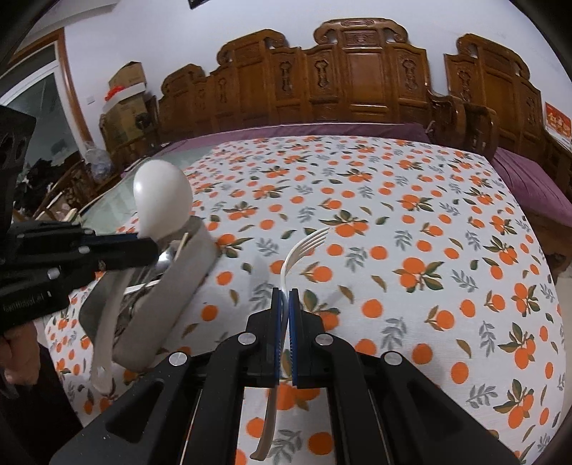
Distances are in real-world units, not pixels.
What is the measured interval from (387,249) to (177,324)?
10.15 inches

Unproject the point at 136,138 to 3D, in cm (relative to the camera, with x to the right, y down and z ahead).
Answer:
(-128.9, -89.0, 144.0)

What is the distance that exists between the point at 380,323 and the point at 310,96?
1.241 metres

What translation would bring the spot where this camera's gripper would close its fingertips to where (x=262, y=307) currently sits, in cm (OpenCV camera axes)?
(-2.4, 3.1, 8.9)

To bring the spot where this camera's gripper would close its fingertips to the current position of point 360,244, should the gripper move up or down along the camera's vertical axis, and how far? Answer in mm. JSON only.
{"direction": "up", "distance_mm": 33}

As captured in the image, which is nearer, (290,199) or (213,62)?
(290,199)

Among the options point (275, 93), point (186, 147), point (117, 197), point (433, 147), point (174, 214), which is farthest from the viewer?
point (186, 147)

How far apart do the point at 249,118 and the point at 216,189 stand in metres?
1.078

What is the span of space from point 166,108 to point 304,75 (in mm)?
1287

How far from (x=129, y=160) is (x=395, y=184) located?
1985 millimetres

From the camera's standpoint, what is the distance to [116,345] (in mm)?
143

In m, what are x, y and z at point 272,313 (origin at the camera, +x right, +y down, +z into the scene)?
(-0.005, 0.032, 0.096)

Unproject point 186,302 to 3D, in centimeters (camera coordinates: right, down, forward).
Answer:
(-11.5, 7.1, 23.4)

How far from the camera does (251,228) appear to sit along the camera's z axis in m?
0.316

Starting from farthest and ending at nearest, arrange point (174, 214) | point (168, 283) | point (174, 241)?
point (174, 241), point (168, 283), point (174, 214)

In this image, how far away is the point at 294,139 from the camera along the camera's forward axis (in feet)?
1.897

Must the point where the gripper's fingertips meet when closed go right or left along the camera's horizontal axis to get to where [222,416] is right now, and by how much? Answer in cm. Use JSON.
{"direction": "left", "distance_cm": 1.7}

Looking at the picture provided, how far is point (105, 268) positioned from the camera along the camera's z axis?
0.285 feet

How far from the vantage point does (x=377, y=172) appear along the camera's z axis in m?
0.368

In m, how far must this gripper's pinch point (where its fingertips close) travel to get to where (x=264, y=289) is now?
0.108

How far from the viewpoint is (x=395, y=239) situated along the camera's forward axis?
0.247 meters

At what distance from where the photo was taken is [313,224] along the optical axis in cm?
29.6

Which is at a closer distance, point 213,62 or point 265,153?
point 265,153

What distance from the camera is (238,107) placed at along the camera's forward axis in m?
1.252

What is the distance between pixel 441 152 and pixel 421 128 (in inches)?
23.42

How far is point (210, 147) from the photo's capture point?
702 mm

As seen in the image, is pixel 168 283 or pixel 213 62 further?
pixel 213 62
